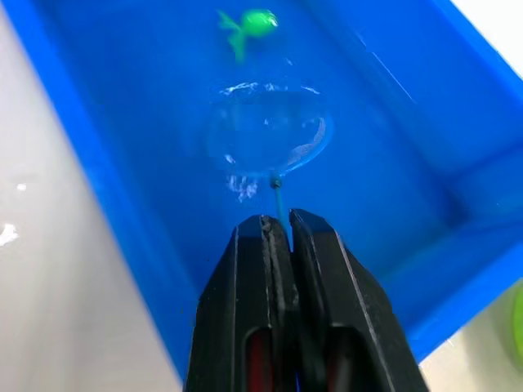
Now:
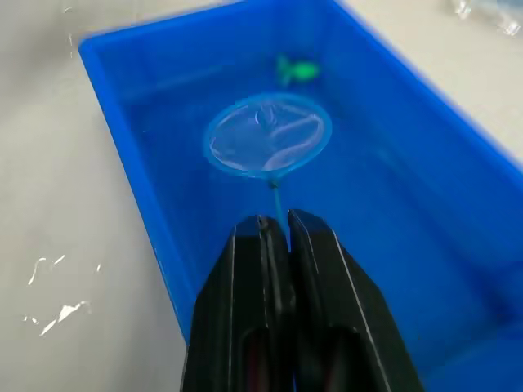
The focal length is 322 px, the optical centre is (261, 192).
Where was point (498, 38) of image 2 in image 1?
out of view
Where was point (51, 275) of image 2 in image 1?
out of view
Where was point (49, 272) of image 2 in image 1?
out of view
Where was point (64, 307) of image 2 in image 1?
out of view
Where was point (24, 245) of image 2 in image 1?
out of view
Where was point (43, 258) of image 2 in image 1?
out of view
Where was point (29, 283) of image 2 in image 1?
out of view
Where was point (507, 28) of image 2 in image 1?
out of view
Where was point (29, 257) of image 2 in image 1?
out of view
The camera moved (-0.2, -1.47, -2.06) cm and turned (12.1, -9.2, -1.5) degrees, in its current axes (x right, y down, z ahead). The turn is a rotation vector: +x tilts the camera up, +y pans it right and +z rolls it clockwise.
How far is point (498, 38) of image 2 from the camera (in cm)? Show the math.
Same point in image 1: out of view, so can't triangulate
Depth by eye ≈ 37.7 cm
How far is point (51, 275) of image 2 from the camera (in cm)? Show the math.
Same point in image 1: out of view, so can't triangulate
Depth by eye ≈ 22.3 cm
